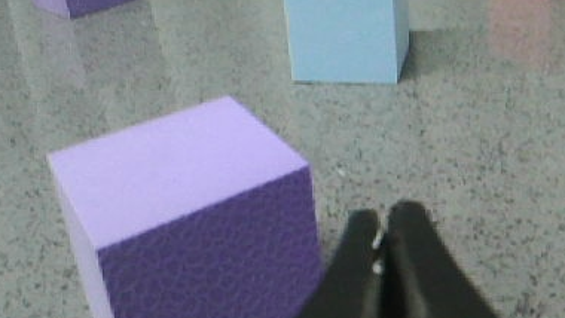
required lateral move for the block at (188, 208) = left
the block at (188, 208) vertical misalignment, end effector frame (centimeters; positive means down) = 3.4
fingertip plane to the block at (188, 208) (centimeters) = 7.0
